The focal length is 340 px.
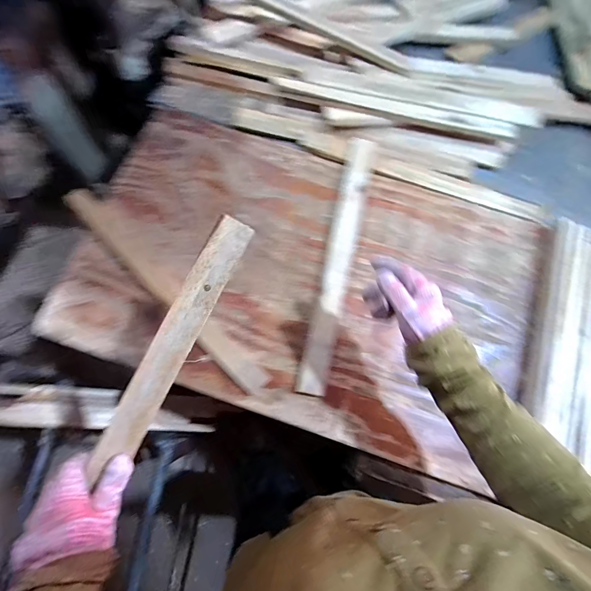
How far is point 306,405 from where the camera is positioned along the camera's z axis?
553 millimetres

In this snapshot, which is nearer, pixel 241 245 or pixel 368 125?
pixel 241 245

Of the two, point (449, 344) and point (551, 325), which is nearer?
point (449, 344)

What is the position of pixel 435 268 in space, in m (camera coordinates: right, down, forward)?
(0.262, -0.051, 0.635)

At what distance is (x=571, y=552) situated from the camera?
0.695 feet

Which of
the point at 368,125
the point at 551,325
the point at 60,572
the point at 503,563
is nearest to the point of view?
the point at 503,563

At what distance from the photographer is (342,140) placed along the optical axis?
27.38 inches

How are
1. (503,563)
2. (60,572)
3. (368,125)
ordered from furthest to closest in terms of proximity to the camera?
(368,125), (60,572), (503,563)

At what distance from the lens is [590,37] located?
82.4 cm

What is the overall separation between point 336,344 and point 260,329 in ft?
0.439

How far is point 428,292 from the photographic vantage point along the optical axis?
0.408 m

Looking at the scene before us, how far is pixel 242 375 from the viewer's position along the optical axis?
564 mm

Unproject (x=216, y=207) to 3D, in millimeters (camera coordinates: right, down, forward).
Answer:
(-154, -170, 659)

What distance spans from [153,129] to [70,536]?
0.687 meters

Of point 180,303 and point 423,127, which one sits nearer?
point 180,303

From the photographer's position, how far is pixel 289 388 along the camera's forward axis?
560 mm

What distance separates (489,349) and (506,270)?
153mm

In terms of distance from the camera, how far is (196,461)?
46.10 inches

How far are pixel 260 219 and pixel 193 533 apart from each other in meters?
1.066

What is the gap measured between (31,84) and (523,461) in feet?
3.599

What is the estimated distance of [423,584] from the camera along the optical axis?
20.0cm

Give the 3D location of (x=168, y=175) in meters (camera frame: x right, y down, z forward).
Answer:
(-0.250, -0.236, 0.671)

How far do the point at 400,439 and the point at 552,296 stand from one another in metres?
0.366
